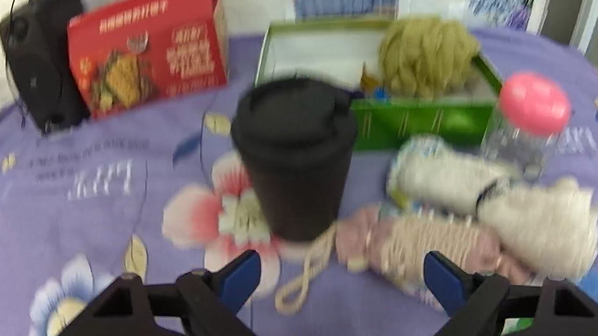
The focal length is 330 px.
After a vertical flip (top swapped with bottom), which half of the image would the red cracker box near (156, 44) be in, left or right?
left
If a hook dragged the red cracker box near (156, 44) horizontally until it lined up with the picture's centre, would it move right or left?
right
